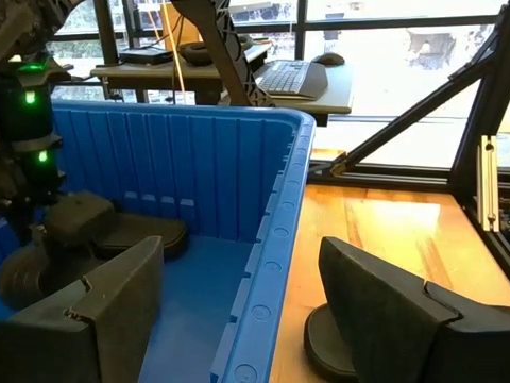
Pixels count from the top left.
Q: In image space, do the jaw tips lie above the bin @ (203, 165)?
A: Nope.
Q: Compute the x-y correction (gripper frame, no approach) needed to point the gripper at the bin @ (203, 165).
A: Left 1.9 centimetres, down 4.4 centimetres.
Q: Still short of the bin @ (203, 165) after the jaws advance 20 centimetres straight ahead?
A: Yep.
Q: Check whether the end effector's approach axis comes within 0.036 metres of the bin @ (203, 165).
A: Nope.
